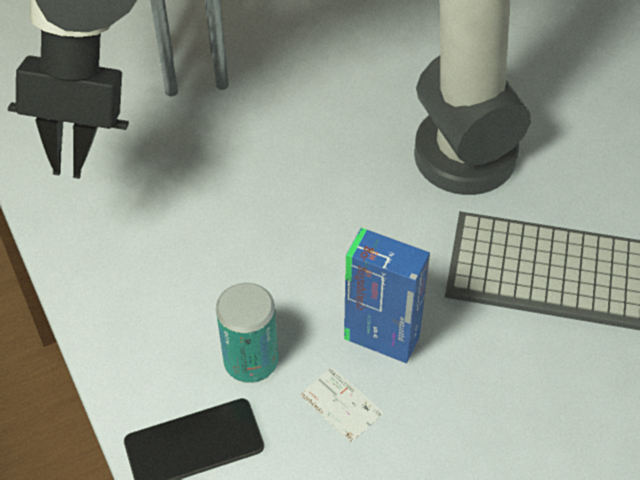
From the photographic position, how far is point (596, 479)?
1280 millimetres

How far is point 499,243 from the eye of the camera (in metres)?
1.45

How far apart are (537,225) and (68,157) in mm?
634

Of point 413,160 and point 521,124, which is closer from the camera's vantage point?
point 521,124

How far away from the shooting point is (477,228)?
1468 millimetres

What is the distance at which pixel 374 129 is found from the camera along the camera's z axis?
1587 mm

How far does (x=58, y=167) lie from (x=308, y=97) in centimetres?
48.0

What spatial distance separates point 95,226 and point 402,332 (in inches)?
17.39

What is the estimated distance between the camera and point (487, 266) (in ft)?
4.70

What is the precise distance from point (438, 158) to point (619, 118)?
0.28 m

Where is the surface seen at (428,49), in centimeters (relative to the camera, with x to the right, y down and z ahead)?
(15.9, -27.9, 167.8)

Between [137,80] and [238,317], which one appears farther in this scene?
[137,80]

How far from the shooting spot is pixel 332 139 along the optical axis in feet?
5.17

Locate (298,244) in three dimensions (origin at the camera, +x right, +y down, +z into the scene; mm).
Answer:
(-28, 6, 1472)

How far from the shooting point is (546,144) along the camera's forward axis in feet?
5.15

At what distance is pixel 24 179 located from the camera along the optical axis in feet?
5.04

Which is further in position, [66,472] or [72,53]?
[66,472]
